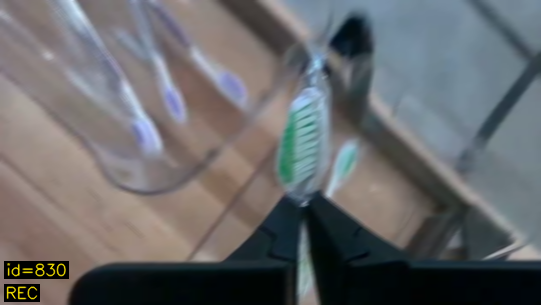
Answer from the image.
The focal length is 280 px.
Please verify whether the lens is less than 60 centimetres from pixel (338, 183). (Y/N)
Y
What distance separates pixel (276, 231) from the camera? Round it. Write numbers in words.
Seven centimetres
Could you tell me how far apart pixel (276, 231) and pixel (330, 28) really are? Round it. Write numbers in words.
Twenty-five centimetres
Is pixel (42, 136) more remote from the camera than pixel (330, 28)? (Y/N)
N
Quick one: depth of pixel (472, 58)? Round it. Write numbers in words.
One hundred thirty-six centimetres
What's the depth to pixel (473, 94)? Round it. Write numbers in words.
One hundred thirty-four centimetres
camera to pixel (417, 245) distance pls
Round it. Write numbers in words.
Twenty-six centimetres
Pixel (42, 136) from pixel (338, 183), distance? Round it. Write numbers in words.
Twenty-six centimetres
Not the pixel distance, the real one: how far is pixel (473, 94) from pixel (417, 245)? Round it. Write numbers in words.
One hundred forty-three centimetres
